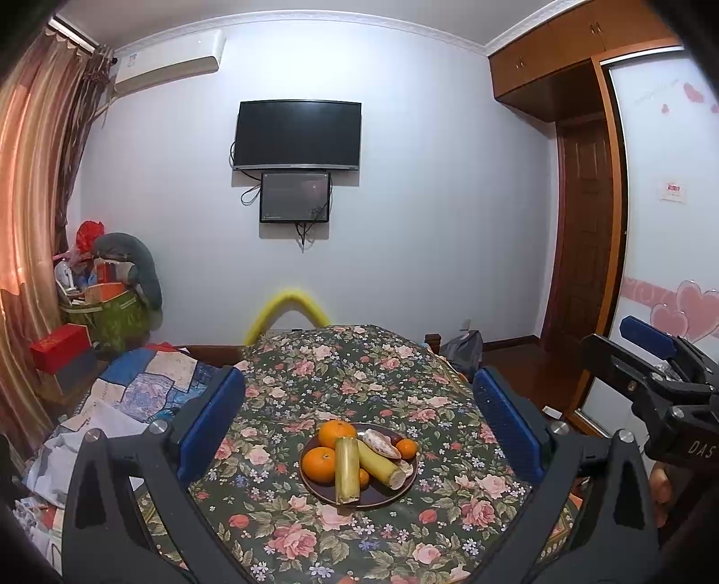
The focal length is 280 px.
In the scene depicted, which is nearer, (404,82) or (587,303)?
(404,82)

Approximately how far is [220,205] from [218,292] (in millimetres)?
525

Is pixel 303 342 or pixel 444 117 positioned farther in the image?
pixel 444 117

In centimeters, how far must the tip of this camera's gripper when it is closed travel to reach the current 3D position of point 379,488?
35.0

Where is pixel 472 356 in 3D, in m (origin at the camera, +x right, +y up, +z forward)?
(0.704, -0.419, 1.598)

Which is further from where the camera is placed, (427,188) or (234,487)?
(427,188)

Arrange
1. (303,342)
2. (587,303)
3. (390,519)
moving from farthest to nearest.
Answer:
(587,303) → (303,342) → (390,519)

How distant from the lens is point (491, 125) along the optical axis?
161.7 centimetres

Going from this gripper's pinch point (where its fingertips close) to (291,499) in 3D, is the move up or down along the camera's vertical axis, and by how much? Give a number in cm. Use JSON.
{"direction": "down", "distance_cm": 27.6}

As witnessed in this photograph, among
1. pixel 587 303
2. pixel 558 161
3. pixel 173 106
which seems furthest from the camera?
pixel 558 161

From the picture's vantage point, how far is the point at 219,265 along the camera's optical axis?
149.8cm

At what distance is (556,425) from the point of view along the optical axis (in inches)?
2.74

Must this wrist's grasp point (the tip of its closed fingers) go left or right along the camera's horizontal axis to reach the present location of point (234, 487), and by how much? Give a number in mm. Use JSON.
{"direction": "left", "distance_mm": 189}

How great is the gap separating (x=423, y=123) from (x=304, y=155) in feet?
2.63

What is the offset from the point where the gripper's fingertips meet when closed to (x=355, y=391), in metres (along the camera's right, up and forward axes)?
(-0.012, -0.226, 0.542)

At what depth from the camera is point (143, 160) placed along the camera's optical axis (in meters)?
1.21

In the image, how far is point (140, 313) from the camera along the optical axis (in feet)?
4.29

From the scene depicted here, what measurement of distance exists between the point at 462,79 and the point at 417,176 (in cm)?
91.4

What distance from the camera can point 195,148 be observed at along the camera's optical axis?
1.29 metres

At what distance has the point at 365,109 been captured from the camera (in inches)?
56.91

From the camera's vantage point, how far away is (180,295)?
1.48 meters

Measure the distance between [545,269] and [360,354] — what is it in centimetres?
204.9

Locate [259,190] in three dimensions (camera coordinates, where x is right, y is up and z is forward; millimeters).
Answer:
(-583, 571, 1450)

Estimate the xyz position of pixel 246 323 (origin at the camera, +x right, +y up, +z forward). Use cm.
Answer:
(-70.8, -21.2, 161.4)

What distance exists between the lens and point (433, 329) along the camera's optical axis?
75.59 inches

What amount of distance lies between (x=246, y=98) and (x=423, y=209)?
4.387ft

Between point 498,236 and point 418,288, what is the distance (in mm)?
742
